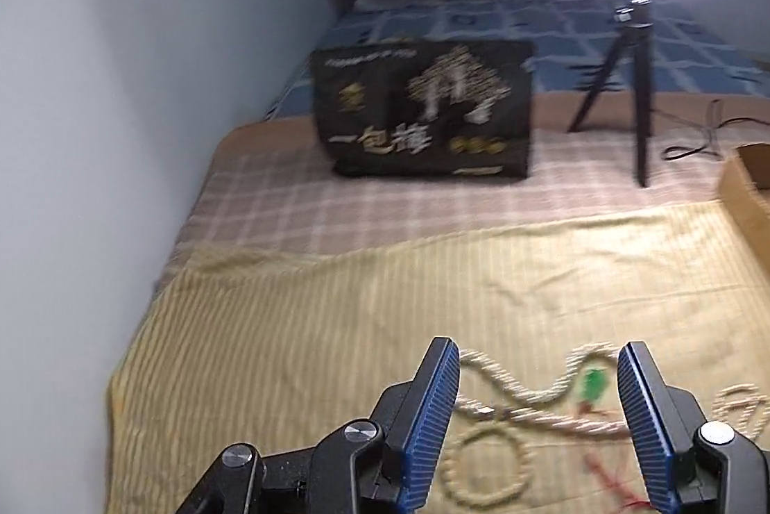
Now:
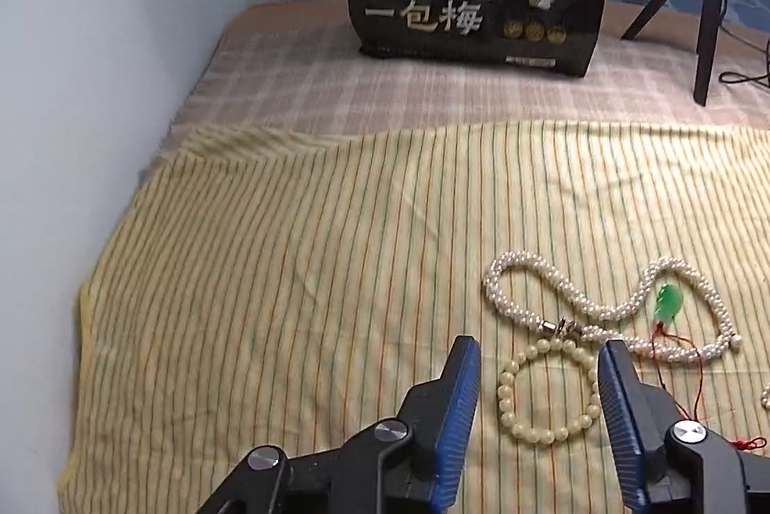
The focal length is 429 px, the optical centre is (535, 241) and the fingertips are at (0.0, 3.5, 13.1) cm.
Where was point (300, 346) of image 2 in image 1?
[290, 432]
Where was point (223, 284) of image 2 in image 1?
[229, 381]
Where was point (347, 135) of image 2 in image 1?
[322, 254]
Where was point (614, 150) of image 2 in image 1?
[550, 248]
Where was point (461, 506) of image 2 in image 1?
out of view
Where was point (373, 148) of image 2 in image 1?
[343, 265]
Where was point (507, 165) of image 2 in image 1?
[454, 273]
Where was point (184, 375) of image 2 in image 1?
[201, 453]
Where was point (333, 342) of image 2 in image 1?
[316, 429]
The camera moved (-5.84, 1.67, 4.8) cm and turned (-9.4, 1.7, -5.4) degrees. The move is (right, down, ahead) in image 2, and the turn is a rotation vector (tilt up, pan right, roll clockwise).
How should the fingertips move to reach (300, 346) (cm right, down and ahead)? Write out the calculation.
Match in image 1: (290, 432)
Lens distortion: too large to triangulate
Depth ≈ 21.1 cm
Right of the camera ≈ -13.3 cm
Down from the camera ≈ 6.0 cm
Offset = (right, down, depth) − fingertips = (-13.3, 6.0, 21.1) − (0.0, 3.5, 13.1) = (-13.3, 2.5, 8.0) cm
Would closing now pinch that exact spot? no
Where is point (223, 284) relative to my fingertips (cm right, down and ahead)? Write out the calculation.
Match in image 1: (229, 381)
Lens distortion: too large to triangulate
Depth ≈ 21.9 cm
Right of the camera ≈ -19.9 cm
Down from the camera ≈ 2.7 cm
Offset = (right, down, depth) − fingertips = (-19.9, 2.7, 21.9) − (0.0, 3.5, 13.1) = (-19.9, -0.8, 8.8) cm
Would closing now pinch that exact spot? no
